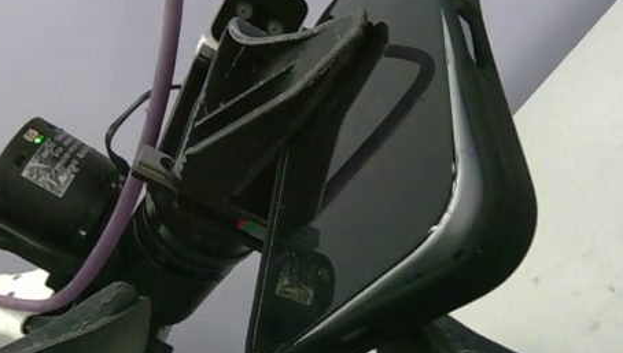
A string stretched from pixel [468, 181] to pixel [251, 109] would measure 119 millimetres.
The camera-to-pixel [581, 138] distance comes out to 597 millimetres.
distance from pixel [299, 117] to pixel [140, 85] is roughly 528 millimetres
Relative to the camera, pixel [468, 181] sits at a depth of 99 millimetres.
